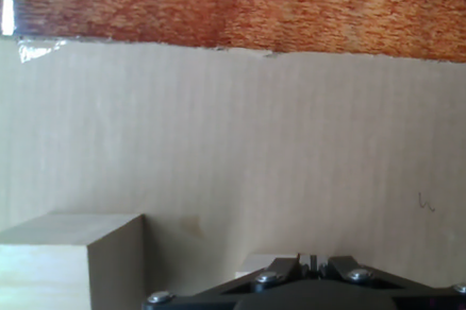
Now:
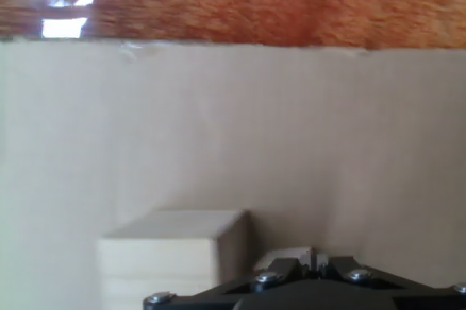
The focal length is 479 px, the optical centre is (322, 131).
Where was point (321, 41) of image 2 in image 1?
[229, 42]
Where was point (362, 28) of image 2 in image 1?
[271, 29]
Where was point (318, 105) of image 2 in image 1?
[224, 108]
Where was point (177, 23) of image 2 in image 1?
[79, 19]
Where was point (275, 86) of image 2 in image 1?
[179, 87]
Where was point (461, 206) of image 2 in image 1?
[367, 214]
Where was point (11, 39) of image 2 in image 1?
out of view
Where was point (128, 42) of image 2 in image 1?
[27, 39]
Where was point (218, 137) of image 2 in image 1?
[119, 139]
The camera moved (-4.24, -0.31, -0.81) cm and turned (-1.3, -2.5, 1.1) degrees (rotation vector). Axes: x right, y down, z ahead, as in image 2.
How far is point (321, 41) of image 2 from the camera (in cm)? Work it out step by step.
In image 1: (229, 42)
Lens distortion: small
With the camera's turn undone = (229, 42) rotated by (1.3, 2.5, -1.1) degrees = (248, 33)
Disparity in x = 248 − 321 = -73 px
Pixels from centre = 248 − 322 = -74 px
Depth = (focal length × move right − pixels from centre × move ahead) ÷ disparity = (479 × (-4.24) − (-74) × (-0.81)) ÷ (-73) = (-2030.96 − 59.94) ÷ (-73) = -2090.9 ÷ (-73) = 28.6 cm
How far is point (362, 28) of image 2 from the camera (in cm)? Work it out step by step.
In image 1: (271, 29)
Lens distortion: small
With the camera's turn undone = (271, 29) rotated by (1.3, 2.5, -1.1) degrees = (290, 19)
Disparity in x = 290 − 362 = -72 px
Pixels from centre = 290 − 322 = -32 px
Depth = (focal length × move right − pixels from centre × move ahead) ÷ disparity = (479 × (-4.24) − (-32) × (-0.81)) ÷ (-72) = (-2030.96 − 25.92) ÷ (-72) = -2056.88 ÷ (-72) = 28.6 cm
